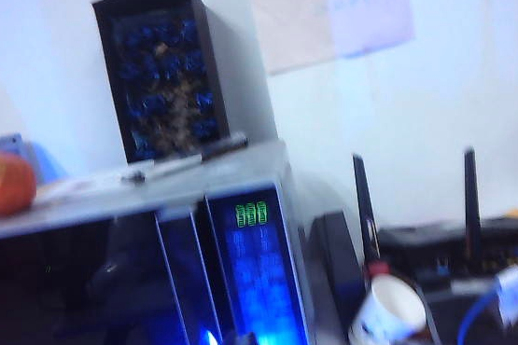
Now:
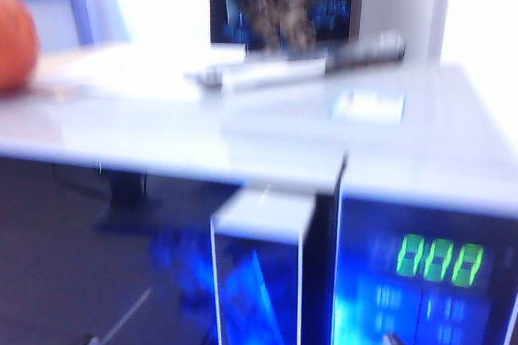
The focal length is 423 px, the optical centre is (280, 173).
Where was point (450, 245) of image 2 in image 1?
[253, 205]
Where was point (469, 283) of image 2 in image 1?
[265, 220]
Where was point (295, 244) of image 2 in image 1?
[189, 215]
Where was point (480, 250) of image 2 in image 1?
[264, 203]
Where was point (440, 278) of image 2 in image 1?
[254, 222]
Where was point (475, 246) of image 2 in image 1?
[261, 202]
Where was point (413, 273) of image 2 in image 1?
[244, 224]
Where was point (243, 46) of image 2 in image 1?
[151, 158]
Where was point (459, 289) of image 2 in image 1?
[263, 225]
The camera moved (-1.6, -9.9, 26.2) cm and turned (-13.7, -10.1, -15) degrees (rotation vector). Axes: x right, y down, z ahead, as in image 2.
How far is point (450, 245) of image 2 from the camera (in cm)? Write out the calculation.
Match in image 1: (253, 205)
Lens distortion: small
Without the rotation = (253, 205) rotated by (13.7, 10.1, 15) degrees = (333, 106)
Disparity in y = 106 - 245 = -139 px
Pixels from centre = 106 - 173 = -67 px
Depth = (focal length × move down - pixels from centre × move ahead) / disparity = (423 × (-9.9) - (-67) × 26.2) / (-139) = (-4187.7 - (-1755.4)) / (-139) = -2432.3 / (-139) = 17.5 cm
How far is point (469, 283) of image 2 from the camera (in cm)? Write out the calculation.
Match in image 1: (265, 220)
Lens distortion: small
Without the rotation = (265, 220) rotated by (13.7, 10.1, 15) degrees = (341, 124)
Disparity in y = 124 - 283 = -159 px
Pixels from centre = 124 - 173 = -49 px
Depth = (focal length × move down - pixels from centre × move ahead) / disparity = (423 × (-9.9) - (-49) × 26.2) / (-159) = (-4187.7 - (-1283.8)) / (-159) = -2903.9 / (-159) = 18.3 cm
